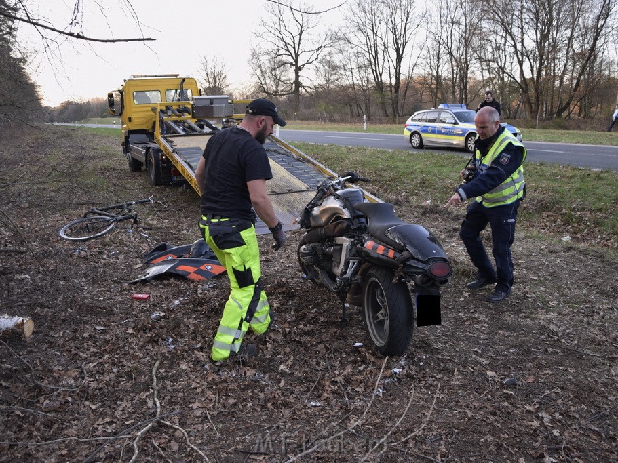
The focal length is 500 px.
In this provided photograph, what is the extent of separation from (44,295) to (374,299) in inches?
128

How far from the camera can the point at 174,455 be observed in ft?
9.61

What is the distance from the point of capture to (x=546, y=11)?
1167 inches

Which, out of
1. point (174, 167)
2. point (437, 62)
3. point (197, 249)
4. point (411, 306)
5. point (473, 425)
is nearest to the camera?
point (473, 425)

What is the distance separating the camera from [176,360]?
3.93 metres

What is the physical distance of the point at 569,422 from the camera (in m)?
3.14

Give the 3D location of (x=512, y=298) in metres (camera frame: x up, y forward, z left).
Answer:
(-0.68, 5.08, -2.07)

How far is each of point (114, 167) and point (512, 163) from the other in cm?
1304

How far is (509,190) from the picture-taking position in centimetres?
481

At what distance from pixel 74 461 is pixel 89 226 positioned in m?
5.68

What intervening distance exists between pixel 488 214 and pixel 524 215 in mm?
4917

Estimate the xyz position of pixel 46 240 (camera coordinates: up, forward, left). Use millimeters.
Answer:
(-120, 6512, 3337)

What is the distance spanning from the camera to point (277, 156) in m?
9.83

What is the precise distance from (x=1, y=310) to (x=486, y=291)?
466 cm

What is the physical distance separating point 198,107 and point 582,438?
422 inches

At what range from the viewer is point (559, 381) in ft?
11.7

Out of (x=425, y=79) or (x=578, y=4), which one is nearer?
(x=578, y=4)

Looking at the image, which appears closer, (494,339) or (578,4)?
(494,339)

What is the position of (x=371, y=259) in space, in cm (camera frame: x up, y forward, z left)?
(-21, 379, -47)

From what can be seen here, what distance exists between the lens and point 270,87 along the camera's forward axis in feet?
147

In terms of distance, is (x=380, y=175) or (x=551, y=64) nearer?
(x=380, y=175)

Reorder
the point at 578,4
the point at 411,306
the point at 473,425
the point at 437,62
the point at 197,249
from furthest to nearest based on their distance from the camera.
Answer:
the point at 437,62 → the point at 578,4 → the point at 197,249 → the point at 411,306 → the point at 473,425

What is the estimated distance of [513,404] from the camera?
3346mm
